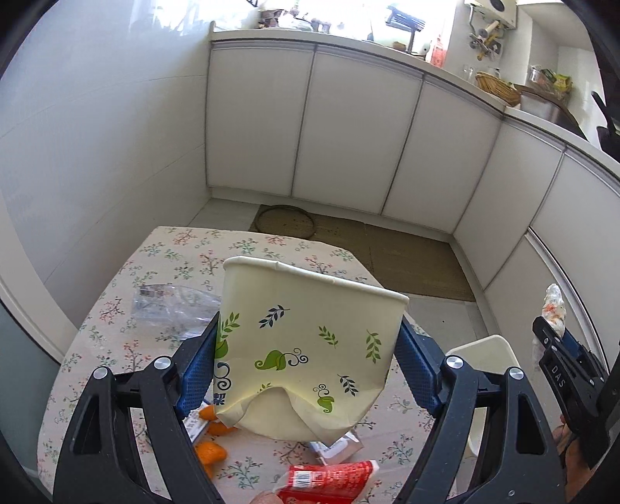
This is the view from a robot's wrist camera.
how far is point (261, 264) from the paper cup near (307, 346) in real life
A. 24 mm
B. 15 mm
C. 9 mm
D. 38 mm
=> D.
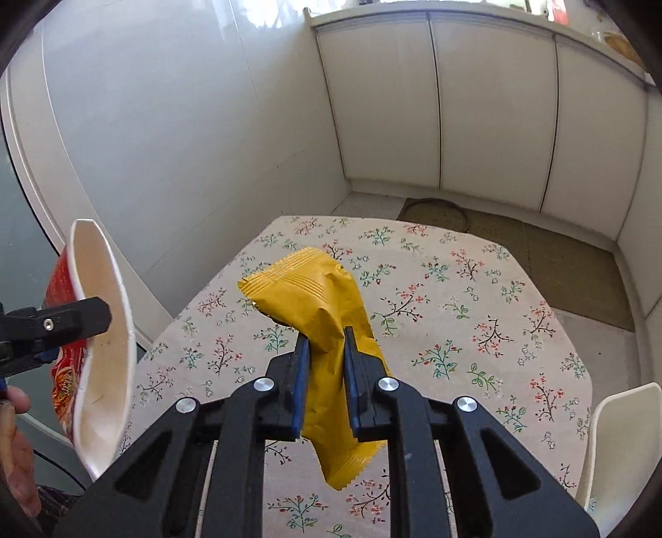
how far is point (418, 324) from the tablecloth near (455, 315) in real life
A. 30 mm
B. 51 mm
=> B.
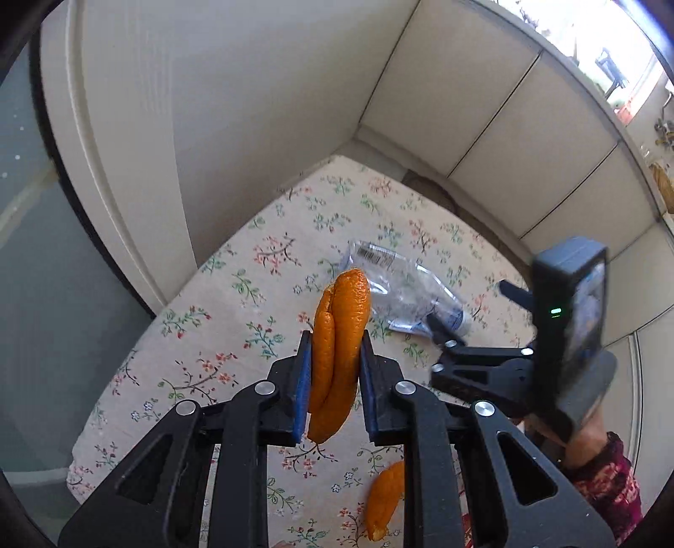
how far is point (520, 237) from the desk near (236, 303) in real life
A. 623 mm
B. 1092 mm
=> B.
